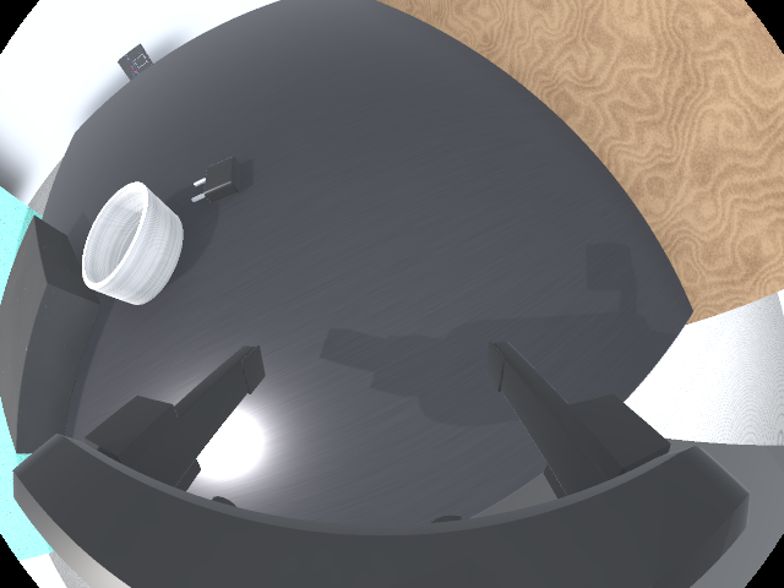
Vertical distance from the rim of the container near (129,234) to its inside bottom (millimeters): 43 mm
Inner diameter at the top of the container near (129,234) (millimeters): 87 mm
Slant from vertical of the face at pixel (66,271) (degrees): 0°
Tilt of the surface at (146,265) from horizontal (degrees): 89°
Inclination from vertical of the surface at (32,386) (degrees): 0°
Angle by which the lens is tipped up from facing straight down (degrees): 17°
